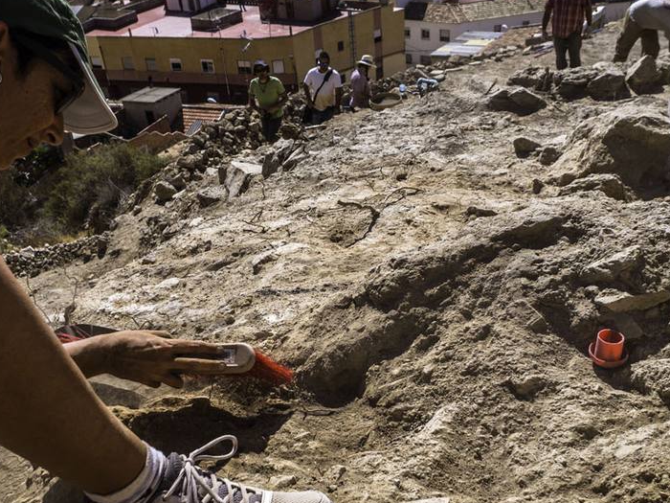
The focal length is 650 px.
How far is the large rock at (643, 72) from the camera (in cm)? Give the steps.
Edges: (643, 56), (643, 94)
Physical size ≈ 32.1 cm
Size in the image = 94 - 56 = 38 px
Depth = focal length * physical size / size in the image = 650 * 32.1 / 38 = 549.1 cm
